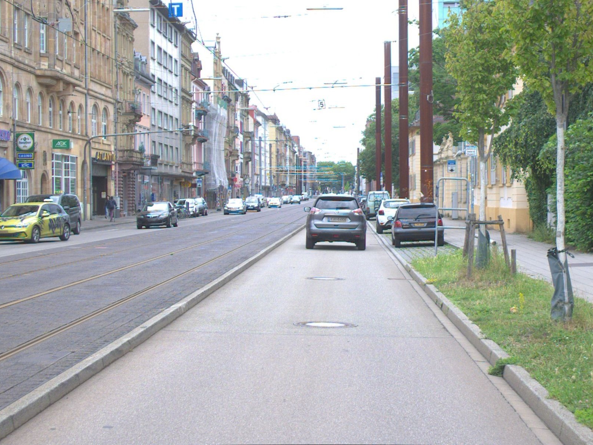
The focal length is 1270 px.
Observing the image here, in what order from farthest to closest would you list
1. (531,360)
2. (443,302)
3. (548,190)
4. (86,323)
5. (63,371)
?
(548,190), (443,302), (86,323), (531,360), (63,371)

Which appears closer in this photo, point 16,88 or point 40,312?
point 40,312

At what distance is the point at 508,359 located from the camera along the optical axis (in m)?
11.9

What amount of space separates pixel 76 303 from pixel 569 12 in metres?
7.90

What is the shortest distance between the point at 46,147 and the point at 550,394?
57223mm

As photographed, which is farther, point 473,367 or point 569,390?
point 473,367

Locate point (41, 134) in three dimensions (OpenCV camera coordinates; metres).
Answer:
(-12.99, -4.47, 64.80)

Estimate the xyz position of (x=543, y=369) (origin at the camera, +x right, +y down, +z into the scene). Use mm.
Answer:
(2130, 1254, 10921)

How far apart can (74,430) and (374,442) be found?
2.01 meters

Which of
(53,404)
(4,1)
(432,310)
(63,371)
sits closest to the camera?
(53,404)

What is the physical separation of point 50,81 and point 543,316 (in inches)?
2291

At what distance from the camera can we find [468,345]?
45.9 feet

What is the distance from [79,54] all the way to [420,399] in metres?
67.4

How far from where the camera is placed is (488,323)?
15.4m

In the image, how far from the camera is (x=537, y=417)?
929 centimetres

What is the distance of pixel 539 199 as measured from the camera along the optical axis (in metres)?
46.8

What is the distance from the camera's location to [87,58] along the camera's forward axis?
77.4 meters

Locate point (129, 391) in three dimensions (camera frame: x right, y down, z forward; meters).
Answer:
(-1.33, 1.33, 10.14)

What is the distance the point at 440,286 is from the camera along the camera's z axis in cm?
2204

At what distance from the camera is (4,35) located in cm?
6134

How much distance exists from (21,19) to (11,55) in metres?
3.00

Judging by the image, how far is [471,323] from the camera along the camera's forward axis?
15445 millimetres

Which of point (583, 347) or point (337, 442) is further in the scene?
point (583, 347)
